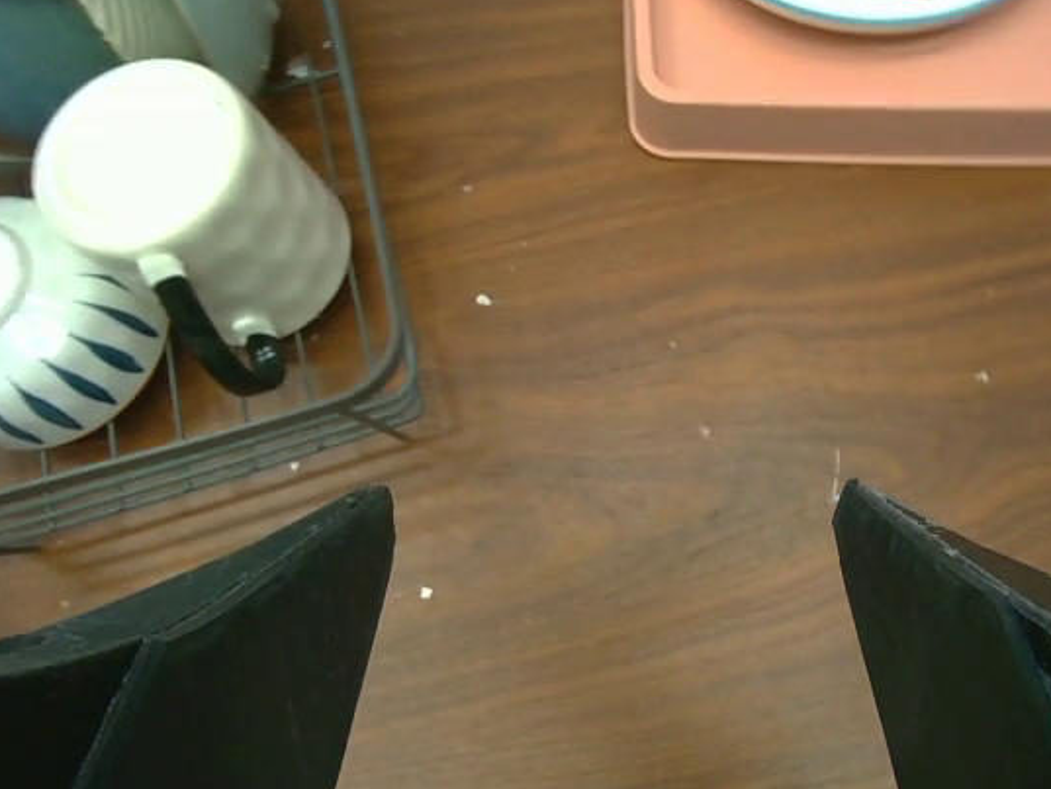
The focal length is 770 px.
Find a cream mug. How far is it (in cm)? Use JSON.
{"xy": [163, 175], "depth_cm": 26.9}
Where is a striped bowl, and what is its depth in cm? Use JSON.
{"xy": [71, 329], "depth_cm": 30.9}
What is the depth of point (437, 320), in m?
0.368
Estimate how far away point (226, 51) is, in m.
0.313
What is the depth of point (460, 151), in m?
0.391
